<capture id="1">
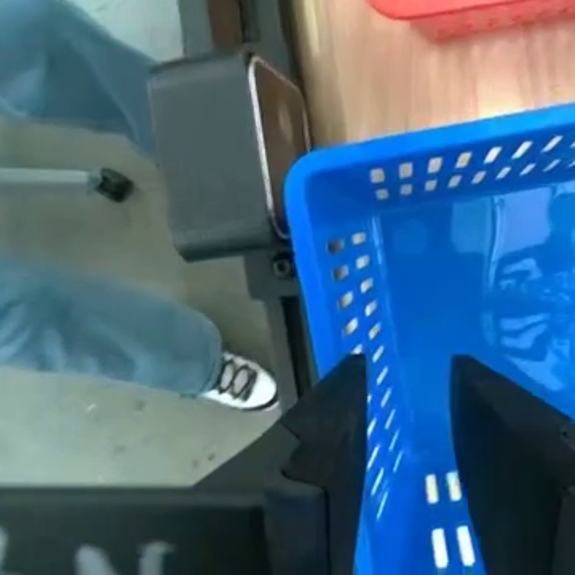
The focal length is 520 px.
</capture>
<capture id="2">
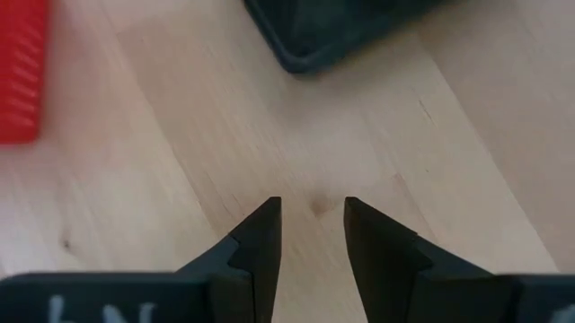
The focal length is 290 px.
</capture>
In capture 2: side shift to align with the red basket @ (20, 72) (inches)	5 to the left
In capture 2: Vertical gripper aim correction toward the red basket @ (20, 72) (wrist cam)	up
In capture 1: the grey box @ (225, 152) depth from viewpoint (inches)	4
